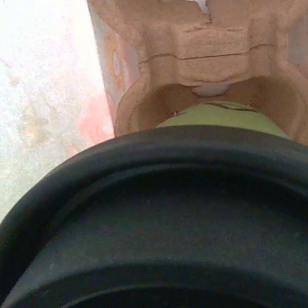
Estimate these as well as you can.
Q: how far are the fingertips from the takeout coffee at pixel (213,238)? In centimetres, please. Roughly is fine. 5
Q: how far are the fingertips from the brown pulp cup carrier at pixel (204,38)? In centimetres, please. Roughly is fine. 9
